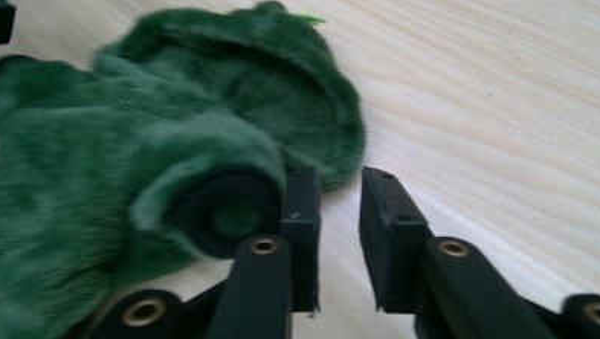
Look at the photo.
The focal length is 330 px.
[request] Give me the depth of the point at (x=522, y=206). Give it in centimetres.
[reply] 15.0 cm
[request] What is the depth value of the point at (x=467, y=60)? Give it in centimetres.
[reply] 18.8 cm
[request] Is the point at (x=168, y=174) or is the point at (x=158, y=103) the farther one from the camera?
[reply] the point at (x=158, y=103)
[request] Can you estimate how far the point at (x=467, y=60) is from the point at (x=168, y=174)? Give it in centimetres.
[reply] 17.3 cm
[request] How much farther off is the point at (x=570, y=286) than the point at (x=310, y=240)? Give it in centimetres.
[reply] 6.3 cm
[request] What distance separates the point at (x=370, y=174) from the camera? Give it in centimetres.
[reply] 9.5 cm
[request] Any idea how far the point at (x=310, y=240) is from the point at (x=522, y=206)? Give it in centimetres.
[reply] 12.7 cm
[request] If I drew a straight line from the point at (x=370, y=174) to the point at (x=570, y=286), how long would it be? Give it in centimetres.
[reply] 11.0 cm
